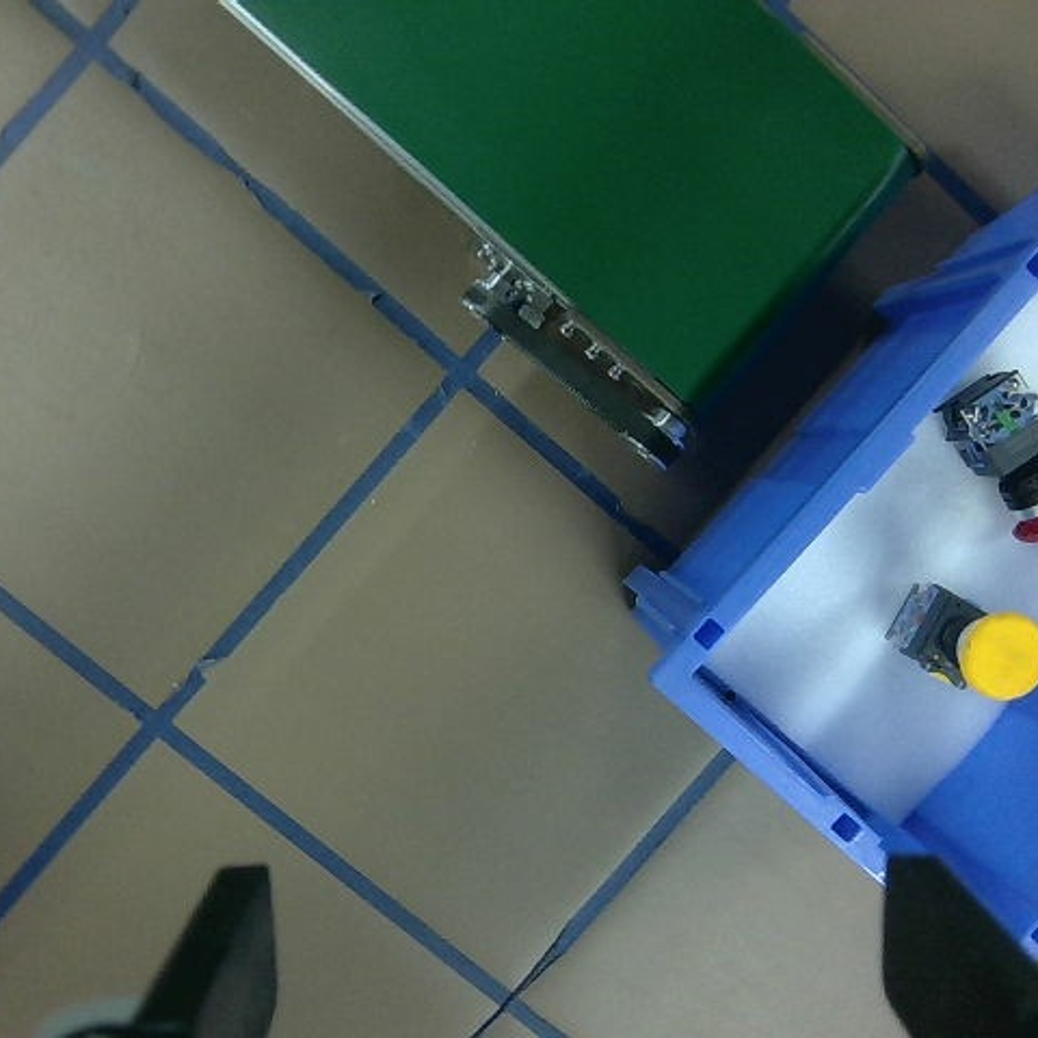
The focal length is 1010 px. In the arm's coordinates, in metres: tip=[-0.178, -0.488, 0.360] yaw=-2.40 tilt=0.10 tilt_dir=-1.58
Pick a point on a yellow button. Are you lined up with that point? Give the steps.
Yellow button: pixel (1004, 649)
Going straight down, the gripper lands at: (474, 605)
Offset right in the picture ≈ 0.223 m
Offset up in the picture ≈ -0.013 m
Picture right, in the arm's axes = (cos(yaw), sin(yaw)) = (cos(-2.40), sin(-2.40)) = (-0.737, -0.675)
Picture up, in the arm's axes = (-sin(yaw), cos(yaw)) = (0.675, -0.737)
Move = offset right × picture right + offset up × picture up = 0.223 × (-0.737, -0.675) + (-0.013) × (0.675, -0.737) = (-0.173, -0.141) m
Goal = tip + move = (-0.178, -0.488) + (-0.173, -0.141) = (-0.351, -0.629) m
Distance to move = √((-0.173)² + (-0.141)²) = 0.223 m
Lined up (within 0.02 m)? 0.223 ≥ 0.02, so no
